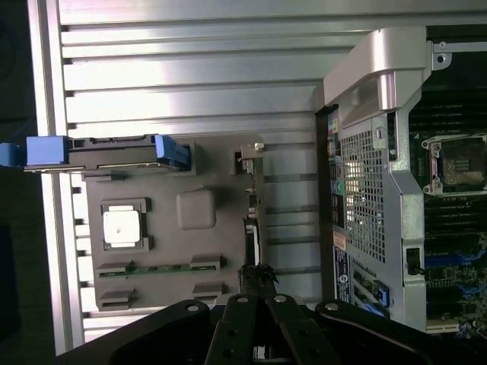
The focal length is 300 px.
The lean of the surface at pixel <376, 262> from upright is 0°.
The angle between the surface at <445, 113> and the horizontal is 2°.
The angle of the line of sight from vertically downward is 2°.
